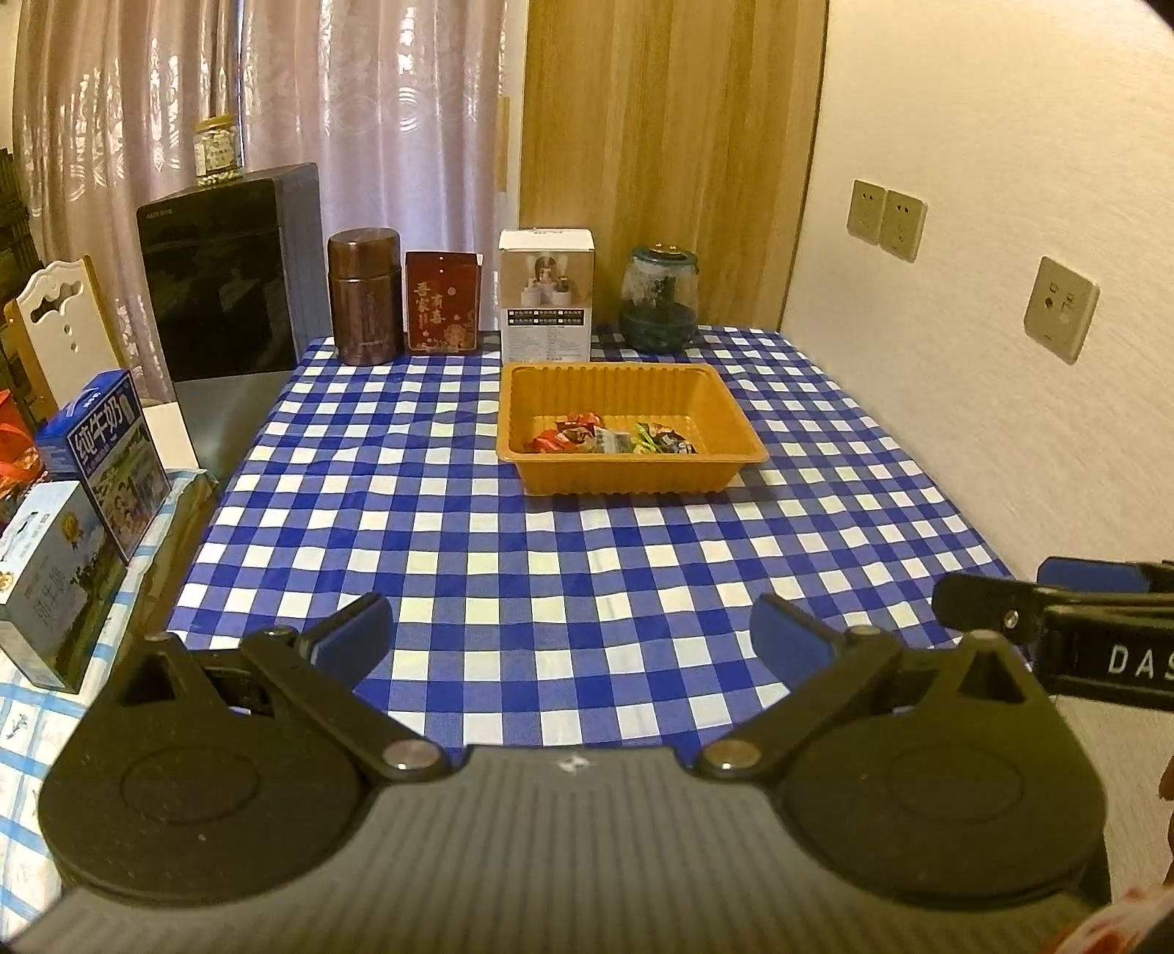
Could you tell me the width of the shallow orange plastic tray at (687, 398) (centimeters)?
27.7 centimeters
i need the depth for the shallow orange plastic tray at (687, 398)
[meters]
0.711 meters
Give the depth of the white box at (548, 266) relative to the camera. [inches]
29.0 inches
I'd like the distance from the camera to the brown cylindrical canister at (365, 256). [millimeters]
710 millimeters
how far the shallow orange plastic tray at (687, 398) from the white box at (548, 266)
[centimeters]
26.7 centimeters
